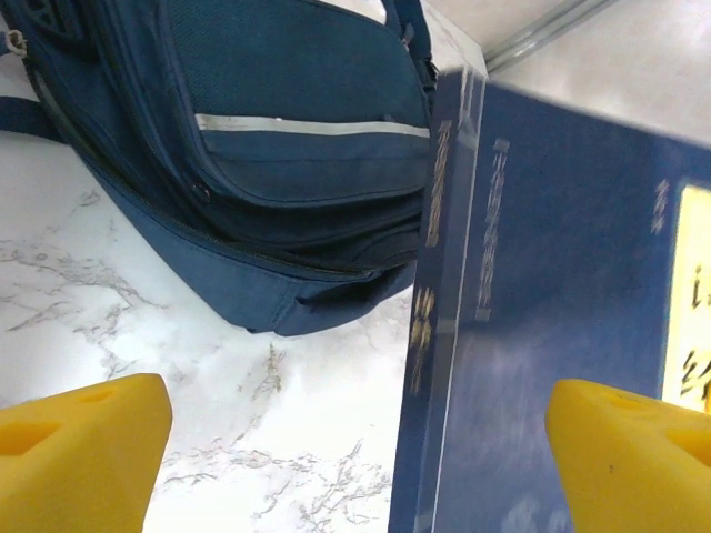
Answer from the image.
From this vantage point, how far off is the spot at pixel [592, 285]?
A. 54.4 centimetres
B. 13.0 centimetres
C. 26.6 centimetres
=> B
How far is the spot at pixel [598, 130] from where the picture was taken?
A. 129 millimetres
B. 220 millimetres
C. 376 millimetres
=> A
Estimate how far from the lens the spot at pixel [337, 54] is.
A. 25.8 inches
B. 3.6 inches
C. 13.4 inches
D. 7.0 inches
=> C
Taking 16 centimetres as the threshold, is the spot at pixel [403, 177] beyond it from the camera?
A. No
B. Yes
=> B
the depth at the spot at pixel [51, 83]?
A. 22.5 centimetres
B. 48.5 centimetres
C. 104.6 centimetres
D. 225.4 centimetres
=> A
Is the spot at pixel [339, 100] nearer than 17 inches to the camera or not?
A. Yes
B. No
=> A
